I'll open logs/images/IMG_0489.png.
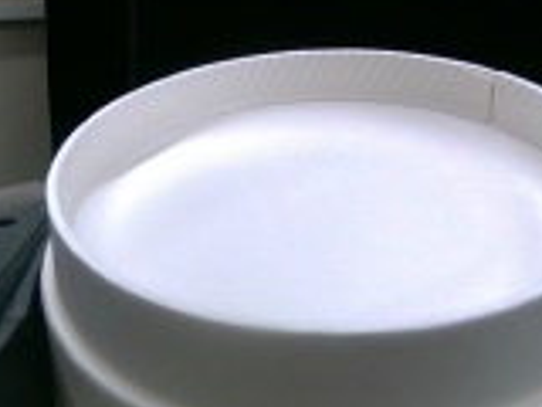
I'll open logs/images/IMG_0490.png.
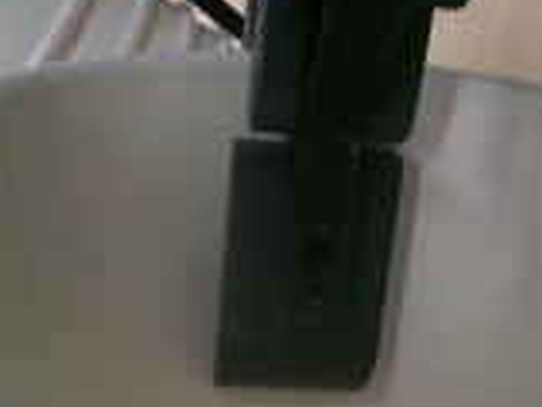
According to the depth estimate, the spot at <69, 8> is 7.3 in from the camera.
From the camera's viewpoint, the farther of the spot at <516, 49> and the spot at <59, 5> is the spot at <516, 49>.
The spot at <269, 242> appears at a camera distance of 3.7 in.
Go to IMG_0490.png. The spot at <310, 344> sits 4.0 in from the camera.
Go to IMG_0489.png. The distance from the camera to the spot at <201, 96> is 4.4 in.
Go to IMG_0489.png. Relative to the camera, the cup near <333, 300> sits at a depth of 2.9 in.
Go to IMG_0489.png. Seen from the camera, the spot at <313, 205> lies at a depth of 3.5 in.
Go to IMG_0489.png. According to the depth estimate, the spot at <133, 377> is 2.7 in from the camera.
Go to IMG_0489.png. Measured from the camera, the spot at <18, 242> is 3.5 in away.
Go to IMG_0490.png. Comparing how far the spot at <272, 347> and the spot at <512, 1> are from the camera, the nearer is the spot at <272, 347>.
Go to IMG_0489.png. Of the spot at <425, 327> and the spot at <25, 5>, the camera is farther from the spot at <25, 5>.
